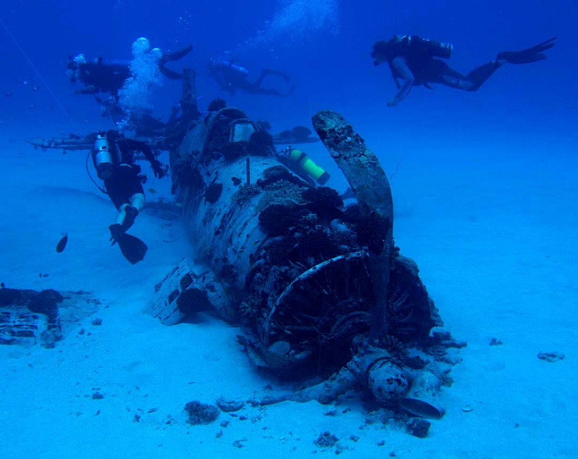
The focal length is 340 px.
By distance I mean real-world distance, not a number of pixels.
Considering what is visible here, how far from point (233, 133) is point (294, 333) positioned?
5495mm

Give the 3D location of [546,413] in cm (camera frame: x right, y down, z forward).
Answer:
(270, 193, 352)

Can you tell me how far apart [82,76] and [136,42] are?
9.02 meters

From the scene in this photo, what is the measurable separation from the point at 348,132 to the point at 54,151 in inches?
1128

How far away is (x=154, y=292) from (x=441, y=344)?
5309mm

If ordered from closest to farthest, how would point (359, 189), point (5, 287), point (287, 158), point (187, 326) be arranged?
point (359, 189) → point (187, 326) → point (5, 287) → point (287, 158)

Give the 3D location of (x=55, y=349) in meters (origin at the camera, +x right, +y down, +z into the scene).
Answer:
(-3.47, 1.79, 4.98)

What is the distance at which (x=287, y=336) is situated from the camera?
4113 millimetres

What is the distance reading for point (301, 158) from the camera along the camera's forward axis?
460 inches

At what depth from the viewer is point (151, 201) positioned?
13219 millimetres

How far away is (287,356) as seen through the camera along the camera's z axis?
4.04m

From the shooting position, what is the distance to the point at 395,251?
4469mm

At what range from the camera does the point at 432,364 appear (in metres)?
4.48

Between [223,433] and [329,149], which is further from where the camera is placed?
[329,149]

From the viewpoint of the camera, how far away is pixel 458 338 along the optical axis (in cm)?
514

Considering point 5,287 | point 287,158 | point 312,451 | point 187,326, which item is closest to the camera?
point 312,451

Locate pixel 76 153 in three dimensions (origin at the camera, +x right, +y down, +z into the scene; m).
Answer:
(-16.62, -5.95, 26.28)

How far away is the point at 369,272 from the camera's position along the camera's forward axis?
414 centimetres

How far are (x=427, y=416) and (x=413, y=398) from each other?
218 millimetres

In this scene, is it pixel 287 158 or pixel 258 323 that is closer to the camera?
pixel 258 323

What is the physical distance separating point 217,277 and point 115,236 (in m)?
2.64

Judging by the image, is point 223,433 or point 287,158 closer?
point 223,433

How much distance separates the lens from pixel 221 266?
5.98 m
